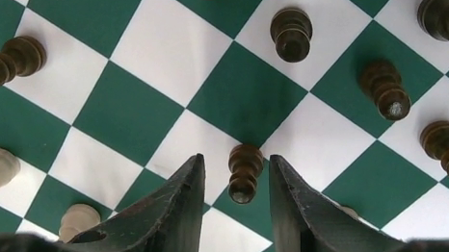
Suppose a hand presses on the camera-view right side of the dark pawn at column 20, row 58 and shoves it sideways; will the dark pawn go away from the gripper or toward the gripper?
A. toward the gripper
B. away from the gripper
-> B.
Turned upside down by a half turn, would the image show the dark pawn in its left half?
A. yes
B. no
-> B.
